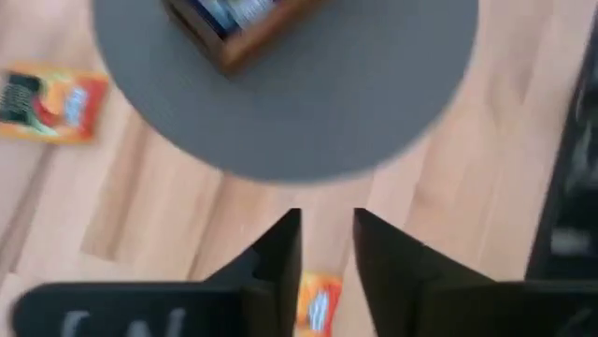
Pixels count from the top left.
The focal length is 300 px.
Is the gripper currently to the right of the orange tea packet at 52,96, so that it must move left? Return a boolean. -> true
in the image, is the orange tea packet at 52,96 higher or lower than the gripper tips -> higher
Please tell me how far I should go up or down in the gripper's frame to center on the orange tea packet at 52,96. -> up: 2.8 cm
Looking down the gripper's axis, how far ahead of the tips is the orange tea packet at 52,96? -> 15.9 cm
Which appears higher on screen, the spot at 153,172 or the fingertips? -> the spot at 153,172
